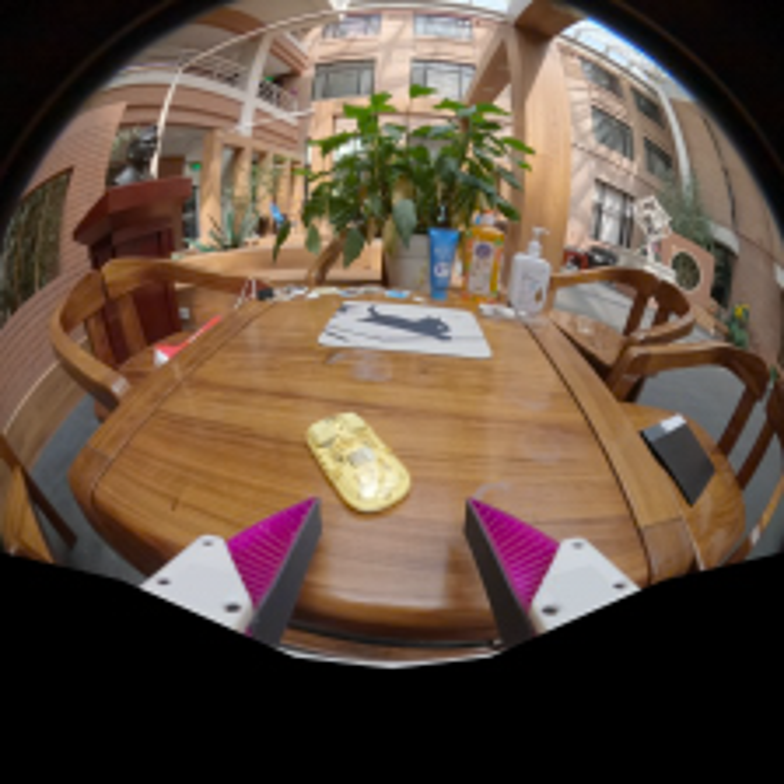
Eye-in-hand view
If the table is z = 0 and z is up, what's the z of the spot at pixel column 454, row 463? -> 0.0 inches
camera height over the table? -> 7.6 inches
